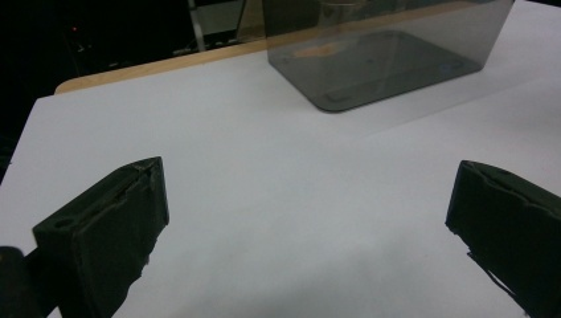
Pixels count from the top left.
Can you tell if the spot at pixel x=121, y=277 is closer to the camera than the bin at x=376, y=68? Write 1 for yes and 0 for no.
1
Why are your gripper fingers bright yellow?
They aren't yellow; the gripper fingers in view are dark, close to black.
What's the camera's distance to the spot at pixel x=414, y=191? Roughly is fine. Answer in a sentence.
The spot at pixel x=414, y=191 lies at roughly 203 mm from the camera.
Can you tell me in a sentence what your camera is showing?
A white-covered table with a see-through grey plastic container near its far edge, seen between two dark gripper fingers.
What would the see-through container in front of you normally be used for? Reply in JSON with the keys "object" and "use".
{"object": "see-through plastic container", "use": "holding or storing things"}
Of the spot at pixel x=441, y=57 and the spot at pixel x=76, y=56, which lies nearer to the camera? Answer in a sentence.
Looking at the spot at pixel x=441, y=57 and the spot at pixel x=76, y=56, the camera sits closer to the spot at pixel x=441, y=57.
